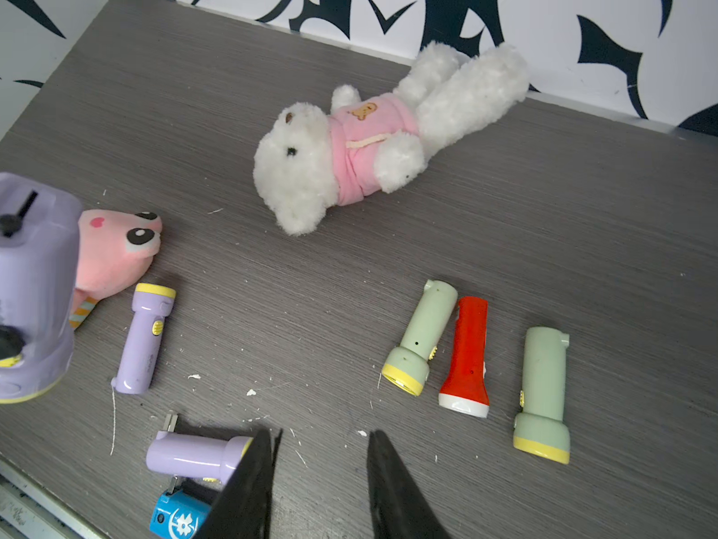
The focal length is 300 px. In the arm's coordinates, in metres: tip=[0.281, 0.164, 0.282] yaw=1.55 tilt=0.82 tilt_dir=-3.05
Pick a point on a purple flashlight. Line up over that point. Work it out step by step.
Purple flashlight: pixel (152, 298)
Spot straight below the gripper: (355, 405)
Gap right in the image ~ -0.241 m
Gap up in the image ~ 0.111 m
Image right, in the arm's axes = (cos(yaw), sin(yaw)) = (cos(1.55), sin(1.55)) = (0.021, 1.000)
Image up, in the arm's axes = (-sin(yaw), cos(yaw)) = (-1.000, 0.021)
Move = gap right * image right + gap up * image up = -0.241 * (0.021, 1.000) + 0.111 * (-1.000, 0.021) = (-0.116, -0.239) m
New position = tip + move = (0.281, 0.164) + (-0.116, -0.239) = (0.165, -0.075) m
Distance to move = sqrt((-0.116)**2 + (-0.239)**2) = 0.266 m
Lined up to begin with (within 0.02 m)? 0.266 >= 0.02, so no
